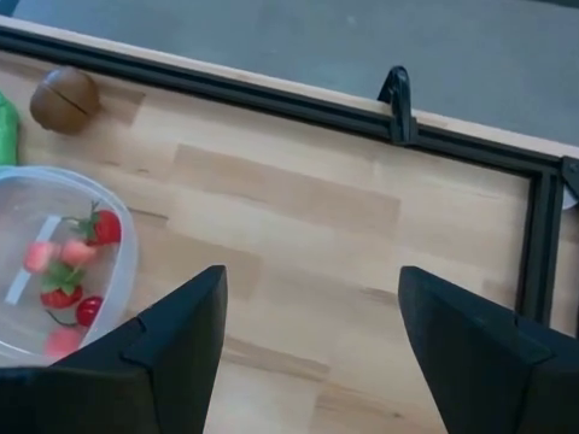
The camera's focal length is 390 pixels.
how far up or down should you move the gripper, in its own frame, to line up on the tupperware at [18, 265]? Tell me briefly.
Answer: Go 4.4 in down.
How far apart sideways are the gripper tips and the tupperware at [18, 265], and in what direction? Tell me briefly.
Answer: Estimate: 10.1 in left.
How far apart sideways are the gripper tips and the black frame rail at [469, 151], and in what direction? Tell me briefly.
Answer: Estimate: 6.3 in right.
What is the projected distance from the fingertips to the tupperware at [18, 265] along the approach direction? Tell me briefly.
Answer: Something like 8.7 in.
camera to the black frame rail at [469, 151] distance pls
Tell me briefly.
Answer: Maybe 14.5 in.
